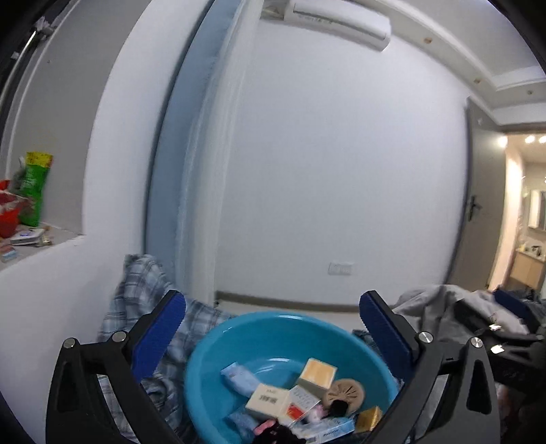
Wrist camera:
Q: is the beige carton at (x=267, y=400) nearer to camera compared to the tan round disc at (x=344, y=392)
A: yes
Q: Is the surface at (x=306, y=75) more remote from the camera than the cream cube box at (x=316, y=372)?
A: yes
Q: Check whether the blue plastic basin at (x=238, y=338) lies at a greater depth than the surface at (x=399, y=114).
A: no
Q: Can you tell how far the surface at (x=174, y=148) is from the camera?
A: 62.5 cm
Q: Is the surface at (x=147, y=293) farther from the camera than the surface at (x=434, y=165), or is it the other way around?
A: the surface at (x=434, y=165)
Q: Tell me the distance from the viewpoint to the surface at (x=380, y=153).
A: 122.8 cm
